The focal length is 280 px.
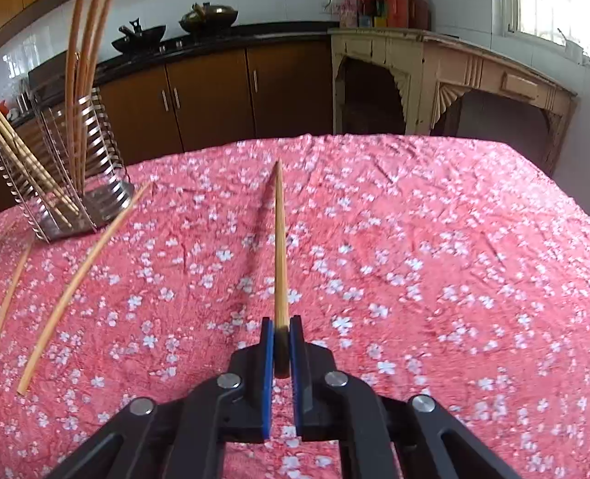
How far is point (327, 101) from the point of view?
1.30 m

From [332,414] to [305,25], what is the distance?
6.443 ft

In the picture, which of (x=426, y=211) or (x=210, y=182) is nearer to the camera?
(x=426, y=211)

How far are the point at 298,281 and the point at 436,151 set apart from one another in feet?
1.00

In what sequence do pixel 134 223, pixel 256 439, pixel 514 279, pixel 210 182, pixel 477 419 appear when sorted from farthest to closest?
pixel 210 182
pixel 134 223
pixel 514 279
pixel 477 419
pixel 256 439

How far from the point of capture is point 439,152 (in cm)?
35.6

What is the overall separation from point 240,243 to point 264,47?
1217 mm

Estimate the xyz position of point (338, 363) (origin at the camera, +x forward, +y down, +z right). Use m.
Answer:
(0.142, 0.067, 0.024)

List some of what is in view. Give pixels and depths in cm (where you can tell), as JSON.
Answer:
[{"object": "wire holder", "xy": [66, 164]}, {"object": "pink flowered tablecloth", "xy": [421, 256], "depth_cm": 20.1}]

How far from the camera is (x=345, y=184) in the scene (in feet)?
0.92

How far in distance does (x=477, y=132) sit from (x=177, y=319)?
5.437 feet

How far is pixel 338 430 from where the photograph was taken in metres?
0.06

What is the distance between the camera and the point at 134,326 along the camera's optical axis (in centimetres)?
15.9

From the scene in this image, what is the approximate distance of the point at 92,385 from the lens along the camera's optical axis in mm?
123

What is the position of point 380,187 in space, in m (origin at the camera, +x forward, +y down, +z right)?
(0.278, -0.054, 0.087)

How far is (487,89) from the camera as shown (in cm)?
55.2

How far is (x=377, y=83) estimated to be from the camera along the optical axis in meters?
1.16

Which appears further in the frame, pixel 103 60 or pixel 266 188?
pixel 103 60
